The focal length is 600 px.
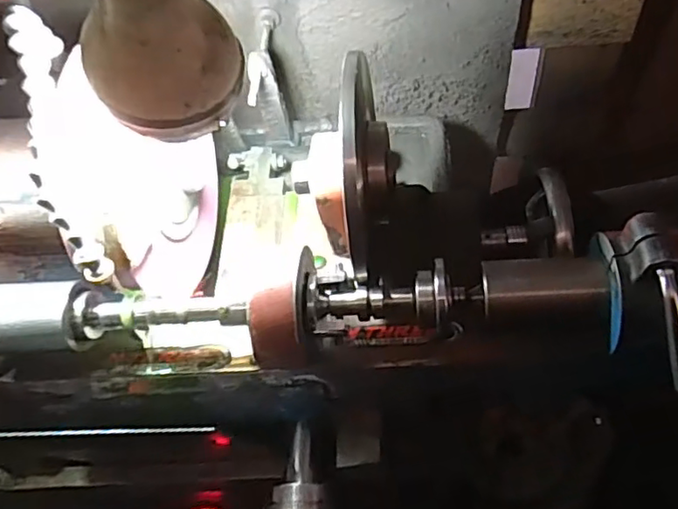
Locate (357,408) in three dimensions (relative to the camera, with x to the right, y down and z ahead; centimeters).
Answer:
(1.7, 12.1, 48.1)

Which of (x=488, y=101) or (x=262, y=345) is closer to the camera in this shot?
(x=262, y=345)

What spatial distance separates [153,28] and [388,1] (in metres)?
0.408

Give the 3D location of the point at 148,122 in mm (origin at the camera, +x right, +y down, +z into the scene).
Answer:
(-95, -68, 314)

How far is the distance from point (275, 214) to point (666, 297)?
0.358 meters

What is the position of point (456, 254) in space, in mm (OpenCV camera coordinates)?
(113, 0, 558)

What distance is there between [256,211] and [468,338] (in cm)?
25.4

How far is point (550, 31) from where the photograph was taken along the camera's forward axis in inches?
26.45

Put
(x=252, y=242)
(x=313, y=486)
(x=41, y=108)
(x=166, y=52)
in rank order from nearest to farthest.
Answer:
(x=166, y=52), (x=41, y=108), (x=313, y=486), (x=252, y=242)

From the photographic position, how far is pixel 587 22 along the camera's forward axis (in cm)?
64.9

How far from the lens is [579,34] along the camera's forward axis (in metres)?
0.666

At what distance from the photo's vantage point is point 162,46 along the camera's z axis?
0.936 feet

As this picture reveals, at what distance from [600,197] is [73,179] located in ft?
2.765

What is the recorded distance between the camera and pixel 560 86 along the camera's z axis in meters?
0.907

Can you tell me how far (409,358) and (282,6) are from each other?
417 millimetres

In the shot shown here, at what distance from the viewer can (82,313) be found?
16.89 inches

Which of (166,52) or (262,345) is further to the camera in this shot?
(262,345)

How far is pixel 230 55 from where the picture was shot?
31.9cm

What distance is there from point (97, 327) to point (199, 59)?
22.5 cm

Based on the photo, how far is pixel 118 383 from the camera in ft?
1.524

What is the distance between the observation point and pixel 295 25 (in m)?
0.667

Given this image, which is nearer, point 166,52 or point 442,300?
point 166,52

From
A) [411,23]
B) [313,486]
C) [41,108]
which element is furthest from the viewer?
[411,23]
